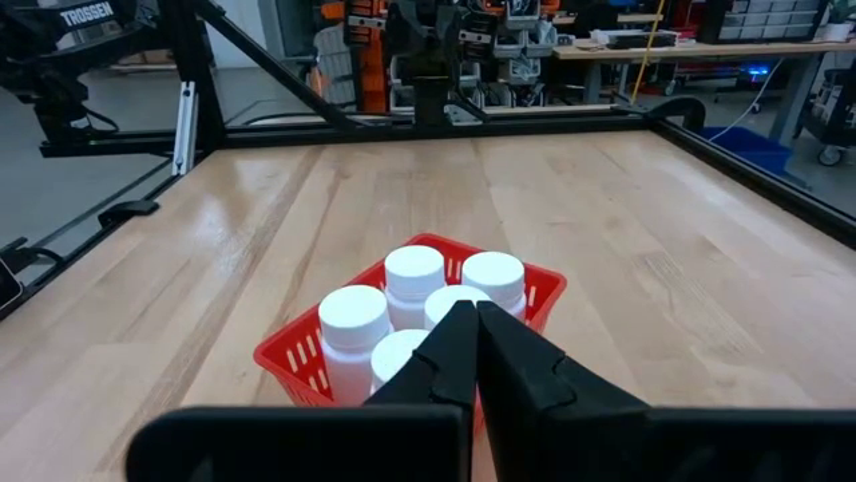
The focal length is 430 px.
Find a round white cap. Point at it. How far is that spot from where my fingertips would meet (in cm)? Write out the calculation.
Where the fingertips would meet: pixel (472, 318), depth: about 10.9 cm
Round white cap: pixel (352, 309), depth: about 22.2 cm
Forward = object depth - fingertip depth = 22.2 - 10.9 = 11.3 cm
Right of the fingertips: about -5.0 cm
Down from the fingertips: about 1.5 cm
Total distance = sqrt(forward^2 + right^2 + down^2) = sqrt(11.3^2 + (-5.0)^2 + 1.5^2) = 12.4 cm
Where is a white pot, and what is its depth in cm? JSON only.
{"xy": [833, 27], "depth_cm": 219.4}
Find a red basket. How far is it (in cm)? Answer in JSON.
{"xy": [286, 355], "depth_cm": 23.5}
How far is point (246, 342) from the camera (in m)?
0.31
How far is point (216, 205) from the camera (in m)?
0.52
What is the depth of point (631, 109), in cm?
75.6
